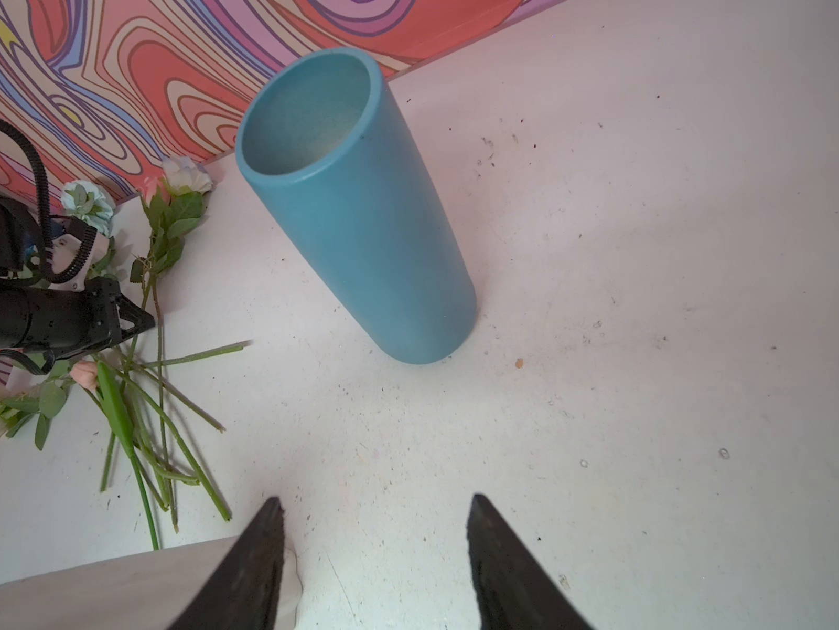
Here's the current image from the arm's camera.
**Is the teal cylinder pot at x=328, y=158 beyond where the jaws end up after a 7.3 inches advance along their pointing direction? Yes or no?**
No.

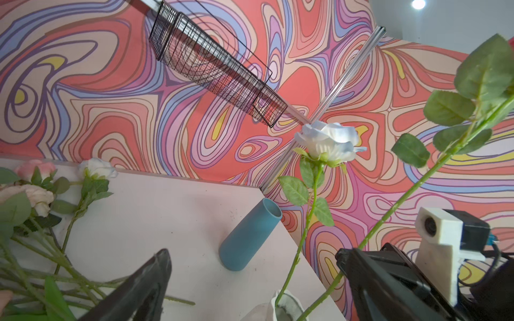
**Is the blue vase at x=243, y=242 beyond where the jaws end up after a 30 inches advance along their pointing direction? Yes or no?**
No.

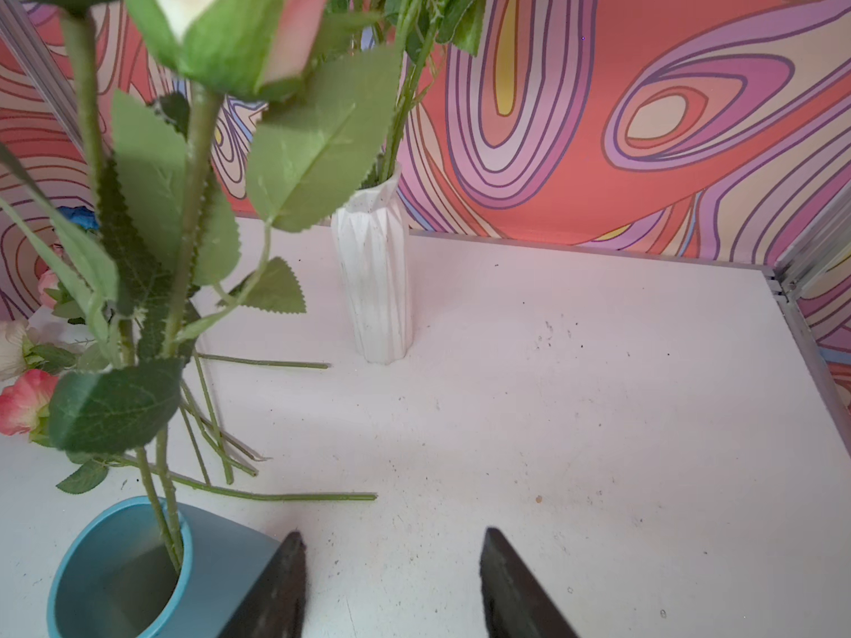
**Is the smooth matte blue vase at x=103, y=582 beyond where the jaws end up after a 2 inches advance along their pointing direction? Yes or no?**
Yes.

